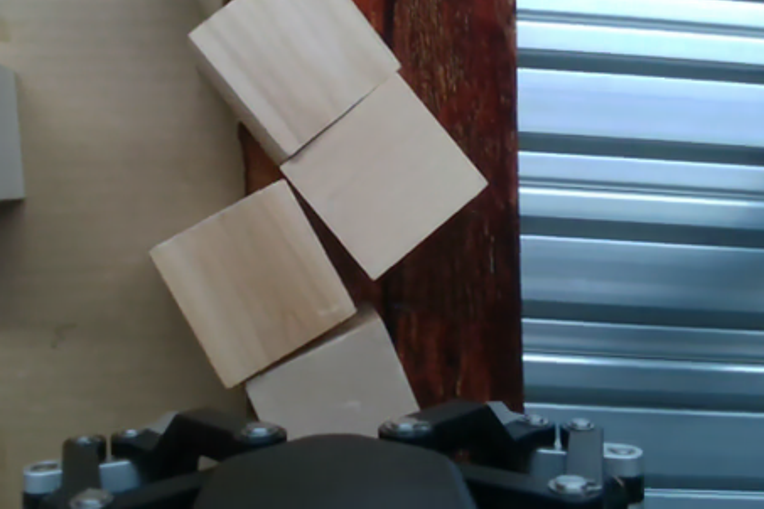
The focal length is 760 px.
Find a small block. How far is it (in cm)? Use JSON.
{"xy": [383, 174], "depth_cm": 29.9}
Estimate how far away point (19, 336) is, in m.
0.34
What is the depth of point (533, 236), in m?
0.36
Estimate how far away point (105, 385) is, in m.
0.34
